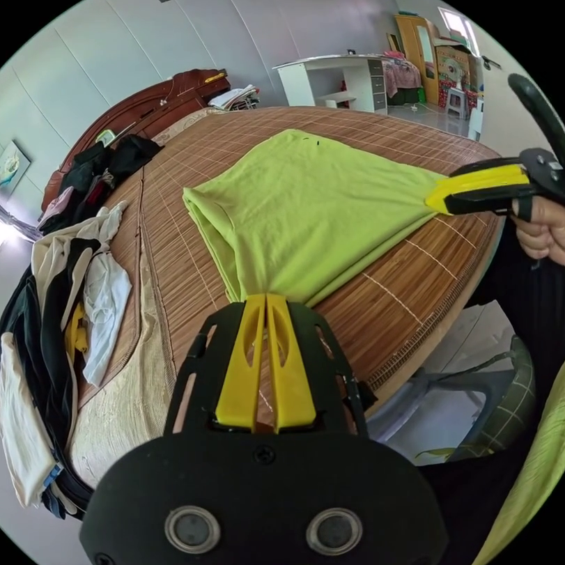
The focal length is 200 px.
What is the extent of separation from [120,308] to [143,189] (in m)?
0.643

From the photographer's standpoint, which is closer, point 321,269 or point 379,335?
point 379,335

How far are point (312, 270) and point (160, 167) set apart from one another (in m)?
1.029

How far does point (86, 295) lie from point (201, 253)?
0.320 meters

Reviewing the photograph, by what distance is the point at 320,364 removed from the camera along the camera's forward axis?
78 millimetres

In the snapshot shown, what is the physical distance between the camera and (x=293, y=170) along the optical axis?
332mm

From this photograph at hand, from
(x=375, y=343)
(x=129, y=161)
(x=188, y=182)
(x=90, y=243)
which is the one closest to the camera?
(x=375, y=343)

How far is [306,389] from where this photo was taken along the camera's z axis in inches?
2.65

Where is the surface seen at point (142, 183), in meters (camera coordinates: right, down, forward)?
(-0.641, -0.486, 0.719)

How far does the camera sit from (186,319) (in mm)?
221

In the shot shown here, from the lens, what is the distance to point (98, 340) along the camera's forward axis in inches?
9.63

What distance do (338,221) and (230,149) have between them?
0.548 m

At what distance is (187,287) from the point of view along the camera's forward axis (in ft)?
0.847

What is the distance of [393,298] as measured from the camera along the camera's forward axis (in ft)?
0.513

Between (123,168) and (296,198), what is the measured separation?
1.562 meters

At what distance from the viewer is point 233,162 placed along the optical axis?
0.470m

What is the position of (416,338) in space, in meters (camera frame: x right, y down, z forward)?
(0.110, 0.043, 0.136)

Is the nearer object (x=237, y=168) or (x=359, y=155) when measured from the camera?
(x=359, y=155)

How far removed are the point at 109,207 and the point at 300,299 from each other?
46.09 inches

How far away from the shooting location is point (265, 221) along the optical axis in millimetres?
257

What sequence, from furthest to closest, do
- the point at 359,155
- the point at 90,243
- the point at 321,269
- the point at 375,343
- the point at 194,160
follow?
the point at 194,160
the point at 90,243
the point at 359,155
the point at 321,269
the point at 375,343

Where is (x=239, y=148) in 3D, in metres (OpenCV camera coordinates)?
(-0.124, -0.420, 0.531)

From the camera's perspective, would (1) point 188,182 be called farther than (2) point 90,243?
Yes
